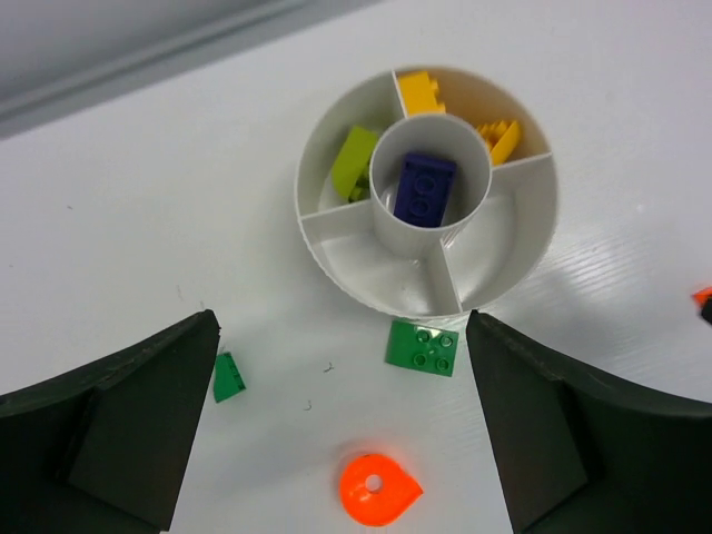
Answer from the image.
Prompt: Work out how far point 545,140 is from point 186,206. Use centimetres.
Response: 26.7 centimetres or so.

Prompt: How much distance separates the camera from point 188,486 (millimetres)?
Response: Somewhere near 320 millimetres.

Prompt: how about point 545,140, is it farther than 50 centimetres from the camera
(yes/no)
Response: no

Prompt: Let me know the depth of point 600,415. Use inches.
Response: About 2.7 inches from the camera.

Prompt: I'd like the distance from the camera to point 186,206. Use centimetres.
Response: Point 186,206 sits about 35.0 centimetres away.

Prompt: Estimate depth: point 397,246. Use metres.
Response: 0.283 metres.

